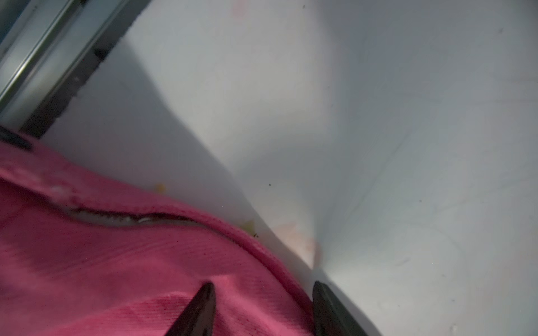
**Question:** lateral offset of the cloth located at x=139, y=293 from the end effector's fingertips. A rough figure will do.
**Answer:** I'd say 6 centimeters to the left.

